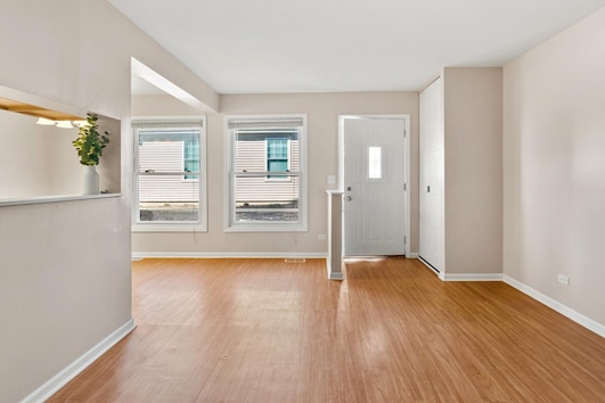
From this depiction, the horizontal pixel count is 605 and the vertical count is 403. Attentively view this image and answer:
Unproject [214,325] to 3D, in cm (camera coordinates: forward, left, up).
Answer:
(337, 73, -103)

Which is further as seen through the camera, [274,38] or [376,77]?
[376,77]

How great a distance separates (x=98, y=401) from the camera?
7.19 feet

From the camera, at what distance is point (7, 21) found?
6.70ft

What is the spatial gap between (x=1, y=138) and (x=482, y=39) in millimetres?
3968

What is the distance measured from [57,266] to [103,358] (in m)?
0.77

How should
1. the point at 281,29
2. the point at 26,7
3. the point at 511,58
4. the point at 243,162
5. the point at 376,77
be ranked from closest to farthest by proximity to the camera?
the point at 26,7
the point at 281,29
the point at 511,58
the point at 376,77
the point at 243,162

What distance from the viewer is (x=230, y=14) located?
332 centimetres

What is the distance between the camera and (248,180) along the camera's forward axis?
6.51 meters

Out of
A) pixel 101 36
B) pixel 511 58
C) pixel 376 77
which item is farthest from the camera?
pixel 376 77

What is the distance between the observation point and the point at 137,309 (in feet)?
12.5

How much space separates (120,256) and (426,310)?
2707mm

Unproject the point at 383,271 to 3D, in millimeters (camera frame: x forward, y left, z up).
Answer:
(5466, -1078, -935)

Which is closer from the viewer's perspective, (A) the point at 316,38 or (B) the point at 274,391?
(B) the point at 274,391

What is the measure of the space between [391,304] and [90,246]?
2.70 meters

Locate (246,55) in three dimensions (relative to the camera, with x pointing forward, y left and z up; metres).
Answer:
(4.39, 0.60, 1.56)

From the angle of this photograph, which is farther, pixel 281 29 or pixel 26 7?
pixel 281 29

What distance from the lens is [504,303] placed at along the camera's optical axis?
403 centimetres

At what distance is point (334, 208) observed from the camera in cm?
507

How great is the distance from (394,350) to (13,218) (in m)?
2.47

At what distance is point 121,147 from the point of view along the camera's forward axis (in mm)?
3137

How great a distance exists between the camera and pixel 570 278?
3640 mm

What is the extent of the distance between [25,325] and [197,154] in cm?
460
